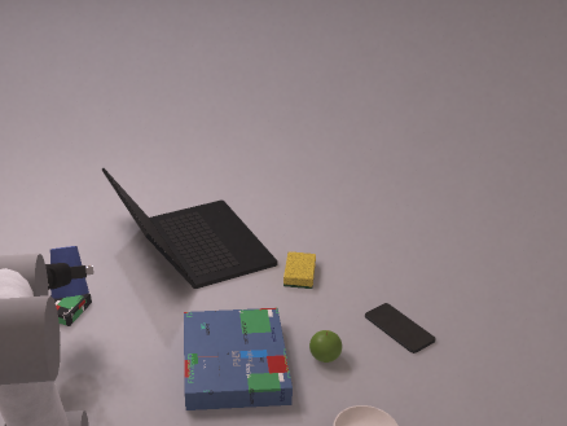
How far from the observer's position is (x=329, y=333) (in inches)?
54.46

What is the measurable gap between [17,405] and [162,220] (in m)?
0.956

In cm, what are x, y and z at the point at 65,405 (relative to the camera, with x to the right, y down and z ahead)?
(-41.0, 36.2, 126.5)

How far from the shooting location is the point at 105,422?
1.236 m

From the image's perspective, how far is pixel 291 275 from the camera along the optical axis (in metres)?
1.595

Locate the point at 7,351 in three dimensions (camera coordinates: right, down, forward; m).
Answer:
(-0.324, 0.162, 0.788)

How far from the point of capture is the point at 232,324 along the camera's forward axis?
1.414 meters

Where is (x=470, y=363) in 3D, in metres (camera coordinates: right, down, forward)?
(0.376, 0.303, 1.415)

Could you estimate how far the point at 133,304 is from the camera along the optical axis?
60.05 inches

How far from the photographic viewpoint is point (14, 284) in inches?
38.14

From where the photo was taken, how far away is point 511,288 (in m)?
1.633

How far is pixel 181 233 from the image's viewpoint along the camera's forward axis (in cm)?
175.2

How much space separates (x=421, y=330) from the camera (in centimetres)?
148.0
